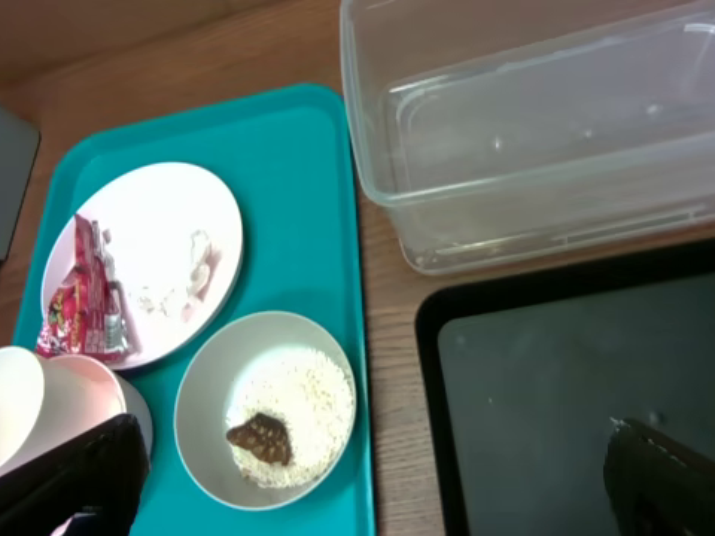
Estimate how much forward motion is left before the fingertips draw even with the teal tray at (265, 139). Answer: 15.2 inches
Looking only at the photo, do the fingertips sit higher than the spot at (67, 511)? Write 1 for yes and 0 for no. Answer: 1
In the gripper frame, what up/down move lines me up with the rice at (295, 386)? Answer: down by 5.5 inches
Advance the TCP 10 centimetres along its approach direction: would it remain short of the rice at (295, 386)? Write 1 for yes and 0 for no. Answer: 1
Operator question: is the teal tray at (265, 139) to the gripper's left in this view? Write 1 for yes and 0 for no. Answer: 1
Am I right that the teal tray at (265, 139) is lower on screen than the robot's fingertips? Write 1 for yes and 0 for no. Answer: 0
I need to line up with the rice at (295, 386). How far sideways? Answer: left by 2.1 inches
